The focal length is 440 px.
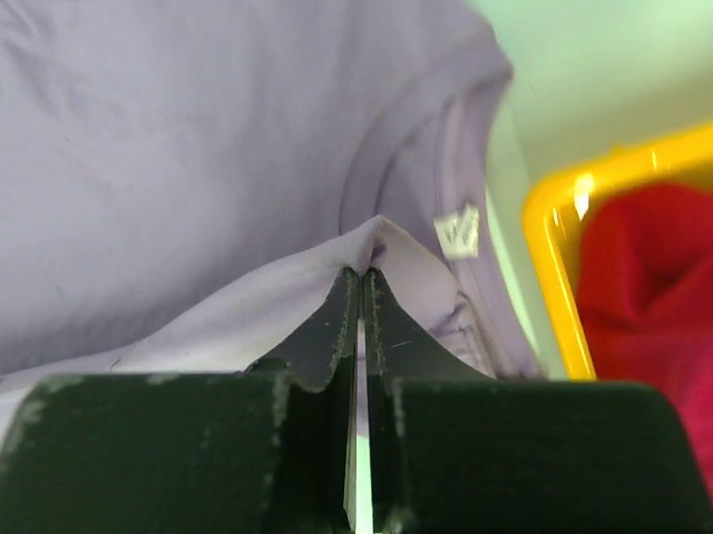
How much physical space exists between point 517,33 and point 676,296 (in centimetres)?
16.1

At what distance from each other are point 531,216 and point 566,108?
0.10 metres

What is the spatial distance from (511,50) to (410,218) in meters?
0.11

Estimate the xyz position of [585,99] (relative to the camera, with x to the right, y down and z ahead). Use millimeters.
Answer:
(126, -98, 234)

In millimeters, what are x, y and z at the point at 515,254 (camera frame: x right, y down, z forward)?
(94, -13, 256)

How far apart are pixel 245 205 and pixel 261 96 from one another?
65 mm

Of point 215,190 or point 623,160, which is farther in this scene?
point 215,190

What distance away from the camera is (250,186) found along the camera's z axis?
0.26 metres

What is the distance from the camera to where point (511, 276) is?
0.848ft

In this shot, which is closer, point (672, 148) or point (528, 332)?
point (672, 148)

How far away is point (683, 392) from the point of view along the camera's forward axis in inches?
6.26

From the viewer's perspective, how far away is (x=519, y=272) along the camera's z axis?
25.7cm

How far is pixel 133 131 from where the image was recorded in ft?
0.87

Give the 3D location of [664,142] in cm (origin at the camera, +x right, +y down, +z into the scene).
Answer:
(11.6, -5.0, 15.8)

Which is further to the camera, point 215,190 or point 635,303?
point 215,190

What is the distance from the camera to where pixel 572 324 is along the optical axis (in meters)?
0.19

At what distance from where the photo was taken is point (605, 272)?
203mm

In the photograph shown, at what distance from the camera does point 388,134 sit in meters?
0.24

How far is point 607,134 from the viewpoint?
232 mm

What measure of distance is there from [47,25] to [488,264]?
29.8 cm

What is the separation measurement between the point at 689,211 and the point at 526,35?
5.03 inches
